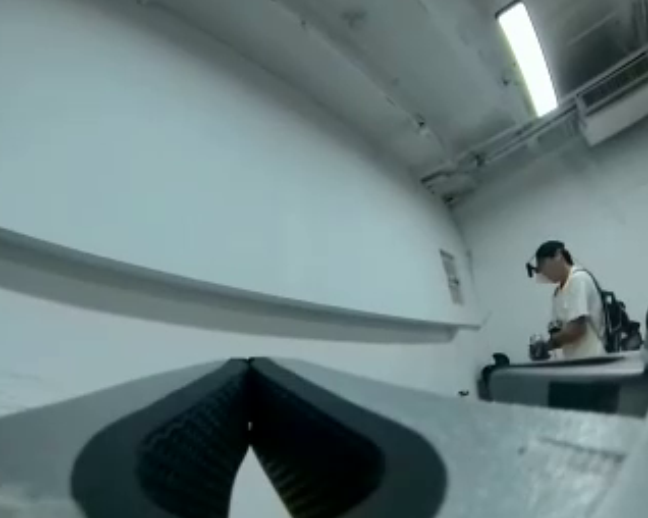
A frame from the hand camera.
quick q: the spot at <396, 311> under 3.2ft from the cam? -> No.
What is the depth value of the spot at <329, 84> in feet? -> 6.8
Of the two, the spot at <284, 98> and the spot at <412, 233>, which is closest to the camera? -> spot at <284, 98>
Can you tell how far the spot at <479, 23> is from the camera in feet? -> 6.3
How far off is the spot at <467, 68> from whoever took this picture in feet? -> 7.6
